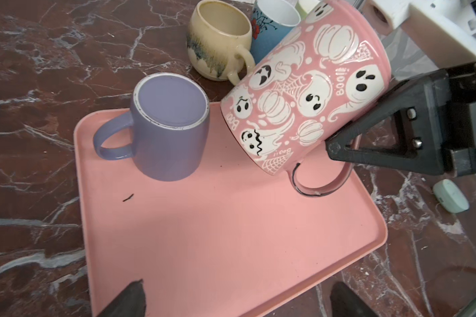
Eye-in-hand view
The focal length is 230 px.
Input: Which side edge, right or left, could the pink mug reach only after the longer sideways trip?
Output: left
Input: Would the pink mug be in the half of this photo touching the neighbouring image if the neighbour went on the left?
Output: no
